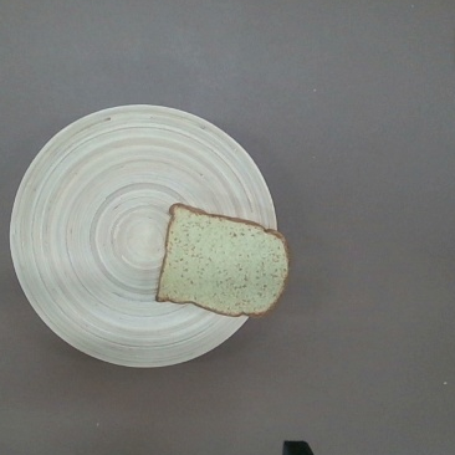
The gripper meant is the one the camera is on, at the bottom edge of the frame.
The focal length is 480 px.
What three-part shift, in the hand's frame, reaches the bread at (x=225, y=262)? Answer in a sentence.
The fingertips will meet the bread at (x=225, y=262) after a gripper-frame move of 69 mm to the right, 34 mm up and 383 mm forward.
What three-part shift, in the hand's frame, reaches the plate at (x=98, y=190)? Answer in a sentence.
The fingertips will meet the plate at (x=98, y=190) after a gripper-frame move of 76 mm to the left, 116 mm up and 401 mm forward.
